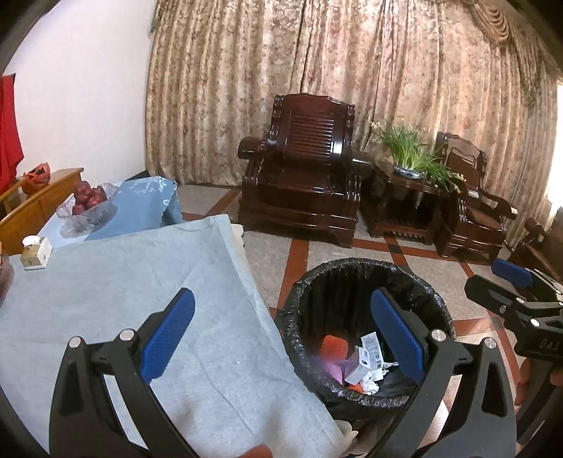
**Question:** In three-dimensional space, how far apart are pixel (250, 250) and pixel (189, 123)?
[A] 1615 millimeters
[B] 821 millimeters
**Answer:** A

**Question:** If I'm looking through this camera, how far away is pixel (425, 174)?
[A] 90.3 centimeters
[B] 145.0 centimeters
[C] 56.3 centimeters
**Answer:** B

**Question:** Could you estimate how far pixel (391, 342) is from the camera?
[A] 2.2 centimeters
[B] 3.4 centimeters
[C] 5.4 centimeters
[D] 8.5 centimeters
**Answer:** D

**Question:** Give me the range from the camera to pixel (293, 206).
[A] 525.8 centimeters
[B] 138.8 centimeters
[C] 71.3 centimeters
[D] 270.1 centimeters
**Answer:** B

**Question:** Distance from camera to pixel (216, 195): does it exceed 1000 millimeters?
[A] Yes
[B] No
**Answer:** A

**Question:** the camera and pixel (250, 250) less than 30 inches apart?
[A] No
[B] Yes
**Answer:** A

